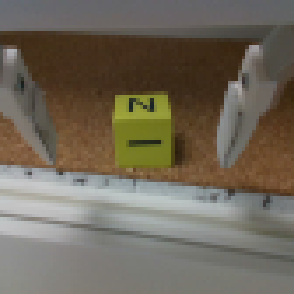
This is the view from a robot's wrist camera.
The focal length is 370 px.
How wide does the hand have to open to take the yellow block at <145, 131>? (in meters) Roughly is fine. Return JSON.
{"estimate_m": 0.03}

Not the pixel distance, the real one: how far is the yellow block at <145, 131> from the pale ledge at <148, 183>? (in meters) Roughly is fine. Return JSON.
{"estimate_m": 0.03}

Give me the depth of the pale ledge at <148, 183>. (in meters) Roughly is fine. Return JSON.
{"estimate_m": 0.22}

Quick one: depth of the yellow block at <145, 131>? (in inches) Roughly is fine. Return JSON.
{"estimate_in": 8}

